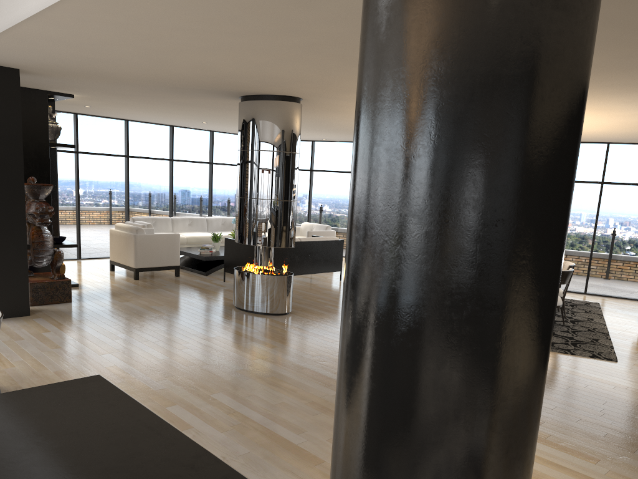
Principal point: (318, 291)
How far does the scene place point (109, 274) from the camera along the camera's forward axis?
9329 millimetres

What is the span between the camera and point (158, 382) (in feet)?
15.2

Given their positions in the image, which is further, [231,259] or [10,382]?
[231,259]

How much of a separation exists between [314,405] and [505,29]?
314cm

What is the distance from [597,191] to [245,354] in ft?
25.1

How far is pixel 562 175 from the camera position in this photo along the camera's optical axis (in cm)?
204

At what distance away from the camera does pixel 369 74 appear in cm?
206

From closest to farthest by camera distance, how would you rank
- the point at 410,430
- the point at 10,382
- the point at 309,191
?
the point at 410,430
the point at 10,382
the point at 309,191

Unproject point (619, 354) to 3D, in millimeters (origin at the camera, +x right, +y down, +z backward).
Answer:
(3456, 716, -6324)

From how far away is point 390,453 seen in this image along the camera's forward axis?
2203mm

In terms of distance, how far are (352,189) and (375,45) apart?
534 millimetres

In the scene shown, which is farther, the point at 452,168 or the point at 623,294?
the point at 623,294

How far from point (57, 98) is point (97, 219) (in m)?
3.37

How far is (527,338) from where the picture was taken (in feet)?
6.96

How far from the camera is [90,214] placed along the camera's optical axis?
10747mm

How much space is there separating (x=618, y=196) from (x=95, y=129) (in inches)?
383

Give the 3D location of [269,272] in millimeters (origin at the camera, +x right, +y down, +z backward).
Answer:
(-651, -263, -7224)

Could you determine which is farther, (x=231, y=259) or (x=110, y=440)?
(x=231, y=259)

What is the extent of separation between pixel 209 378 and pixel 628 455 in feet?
10.8

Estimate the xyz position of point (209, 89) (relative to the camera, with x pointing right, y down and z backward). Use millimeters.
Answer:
(-1298, -2405, -6529)

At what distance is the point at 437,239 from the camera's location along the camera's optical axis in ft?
6.60

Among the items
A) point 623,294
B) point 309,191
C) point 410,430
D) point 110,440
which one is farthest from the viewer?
point 309,191

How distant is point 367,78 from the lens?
2.07 m
